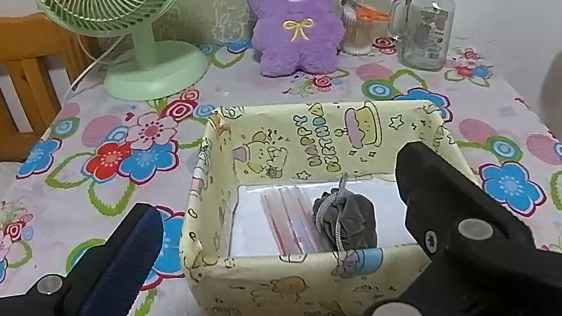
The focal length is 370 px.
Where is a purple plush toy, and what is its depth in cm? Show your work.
Position in the image: (293, 15)
Opposite edges: (252, 12), (339, 2)
Span in pixels = sqrt((339 - 252)^2 + (12 - 2)^2) = 88 px
True span: about 13.4 cm
Distance from the camera = focal length * true span / span in pixels = 370 * 13.4 / 88 = 56.3 cm
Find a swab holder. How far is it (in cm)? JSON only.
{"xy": [360, 33], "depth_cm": 59.5}
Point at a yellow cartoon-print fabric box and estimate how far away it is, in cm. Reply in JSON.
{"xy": [300, 287], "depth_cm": 19.7}
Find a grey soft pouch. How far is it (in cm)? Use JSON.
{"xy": [348, 220], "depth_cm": 25.9}
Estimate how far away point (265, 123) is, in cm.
31.4
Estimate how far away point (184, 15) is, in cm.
63.2
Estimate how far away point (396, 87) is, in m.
0.527
